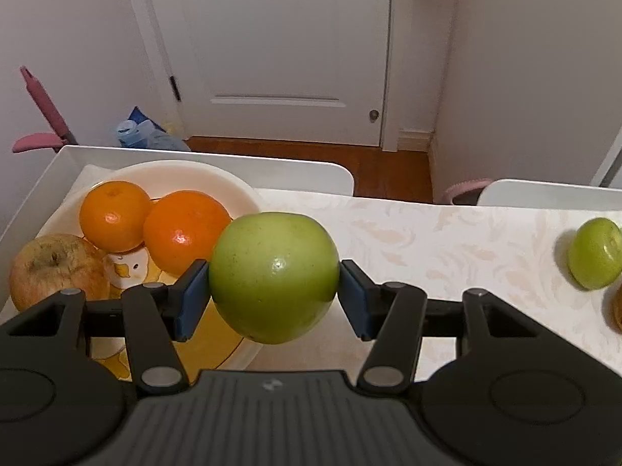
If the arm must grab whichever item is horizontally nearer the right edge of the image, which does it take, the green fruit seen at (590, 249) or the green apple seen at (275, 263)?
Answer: the green fruit
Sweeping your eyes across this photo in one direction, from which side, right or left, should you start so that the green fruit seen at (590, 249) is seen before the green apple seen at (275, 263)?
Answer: right
